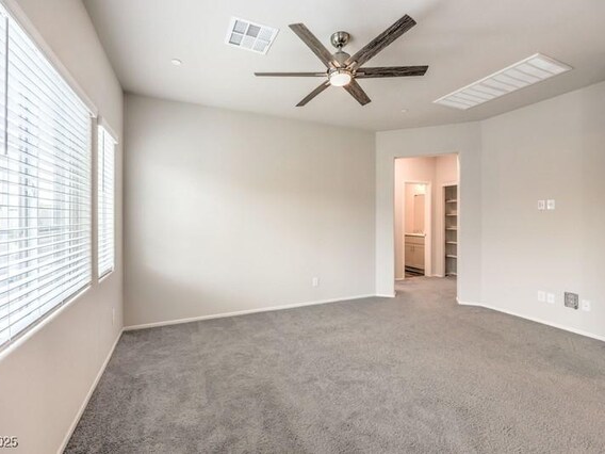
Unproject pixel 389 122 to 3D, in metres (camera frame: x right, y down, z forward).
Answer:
(1.29, -1.57, 4.56)

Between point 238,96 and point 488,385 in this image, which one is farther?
point 238,96

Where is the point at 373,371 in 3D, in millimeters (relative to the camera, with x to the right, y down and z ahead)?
(594, 1214, 2566)

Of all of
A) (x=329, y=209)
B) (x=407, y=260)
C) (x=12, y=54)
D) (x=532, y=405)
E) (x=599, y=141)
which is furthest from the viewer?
(x=407, y=260)

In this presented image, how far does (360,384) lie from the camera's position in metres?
2.36

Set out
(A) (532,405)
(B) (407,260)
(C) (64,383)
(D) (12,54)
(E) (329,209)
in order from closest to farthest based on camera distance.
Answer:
(D) (12,54), (C) (64,383), (A) (532,405), (E) (329,209), (B) (407,260)

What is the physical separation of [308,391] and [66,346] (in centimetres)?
159

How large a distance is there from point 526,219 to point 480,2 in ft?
9.65

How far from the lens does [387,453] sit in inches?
65.4

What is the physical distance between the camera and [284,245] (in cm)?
440

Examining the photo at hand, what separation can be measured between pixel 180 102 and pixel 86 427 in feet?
11.0

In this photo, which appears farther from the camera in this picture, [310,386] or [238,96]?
[238,96]

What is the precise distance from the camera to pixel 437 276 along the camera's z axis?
6.87 meters

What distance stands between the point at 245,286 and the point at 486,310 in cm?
337

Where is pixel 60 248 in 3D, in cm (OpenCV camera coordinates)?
(-139, 12, 172)

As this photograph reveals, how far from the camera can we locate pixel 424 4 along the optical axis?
207 cm

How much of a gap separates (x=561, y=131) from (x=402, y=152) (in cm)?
198

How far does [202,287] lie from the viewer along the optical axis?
3.86 meters

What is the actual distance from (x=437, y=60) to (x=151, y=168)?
3240mm

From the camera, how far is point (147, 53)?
267 centimetres

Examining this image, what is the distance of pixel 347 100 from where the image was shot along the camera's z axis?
3.69m

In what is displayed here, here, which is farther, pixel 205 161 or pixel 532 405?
pixel 205 161

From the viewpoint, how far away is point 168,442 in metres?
1.73
